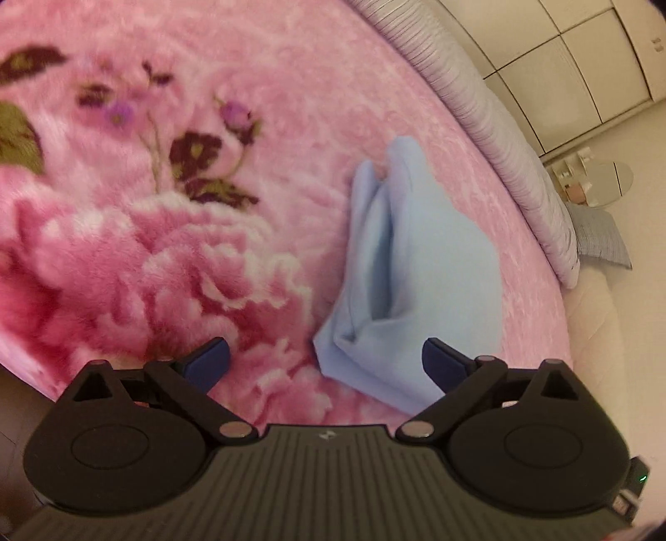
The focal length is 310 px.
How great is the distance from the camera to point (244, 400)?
13.7 centimetres

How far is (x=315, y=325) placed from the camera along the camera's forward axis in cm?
18.2

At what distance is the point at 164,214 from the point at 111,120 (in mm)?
66

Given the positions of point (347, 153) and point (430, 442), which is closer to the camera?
point (430, 442)

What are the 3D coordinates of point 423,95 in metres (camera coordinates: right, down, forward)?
(0.222, -0.391, 0.608)

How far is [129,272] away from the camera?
0.116 m

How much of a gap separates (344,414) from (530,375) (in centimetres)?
12.2

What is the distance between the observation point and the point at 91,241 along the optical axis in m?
0.106

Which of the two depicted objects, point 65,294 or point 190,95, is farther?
point 190,95

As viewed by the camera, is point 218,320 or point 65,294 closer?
point 65,294

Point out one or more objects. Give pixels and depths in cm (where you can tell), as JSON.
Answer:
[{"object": "checked cushion", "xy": [600, 237]}, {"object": "light blue garment", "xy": [421, 266], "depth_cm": 19.8}, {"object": "small round table", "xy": [600, 183]}, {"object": "grey striped bedspread", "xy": [512, 167], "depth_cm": 82.6}, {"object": "pink floral blanket", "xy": [167, 250], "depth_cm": 13.2}]

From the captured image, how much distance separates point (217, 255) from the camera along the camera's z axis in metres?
0.151

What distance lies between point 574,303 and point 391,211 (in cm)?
137.6

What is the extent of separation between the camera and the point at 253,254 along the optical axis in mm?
168

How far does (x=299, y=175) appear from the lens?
22.3cm

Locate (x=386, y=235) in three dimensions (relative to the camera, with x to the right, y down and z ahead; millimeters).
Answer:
(40, -21, 204)

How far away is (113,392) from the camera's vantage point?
0.210ft

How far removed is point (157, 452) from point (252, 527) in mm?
26
